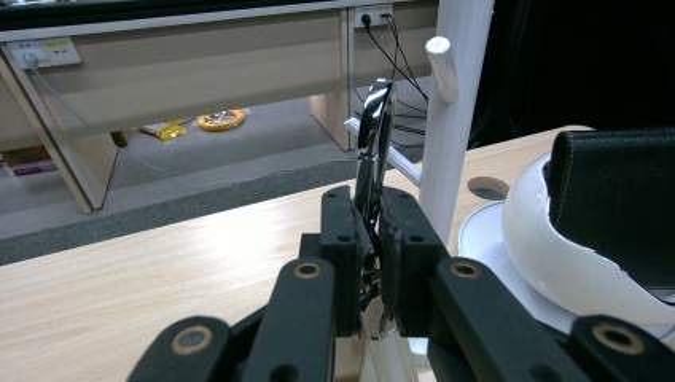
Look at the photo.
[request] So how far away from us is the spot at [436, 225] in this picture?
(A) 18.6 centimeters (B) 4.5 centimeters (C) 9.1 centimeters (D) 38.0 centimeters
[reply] (A) 18.6 centimeters
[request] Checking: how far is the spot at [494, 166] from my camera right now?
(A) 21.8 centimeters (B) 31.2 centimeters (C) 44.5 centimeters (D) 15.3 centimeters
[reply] (C) 44.5 centimeters
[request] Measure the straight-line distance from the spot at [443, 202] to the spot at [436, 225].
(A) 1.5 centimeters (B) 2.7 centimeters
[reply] (A) 1.5 centimeters
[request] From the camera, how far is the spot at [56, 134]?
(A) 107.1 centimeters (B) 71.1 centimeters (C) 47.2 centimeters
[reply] (A) 107.1 centimeters
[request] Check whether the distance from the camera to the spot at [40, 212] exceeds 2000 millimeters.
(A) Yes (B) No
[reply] (B) No
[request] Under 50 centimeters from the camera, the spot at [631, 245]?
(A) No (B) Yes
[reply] (B) Yes
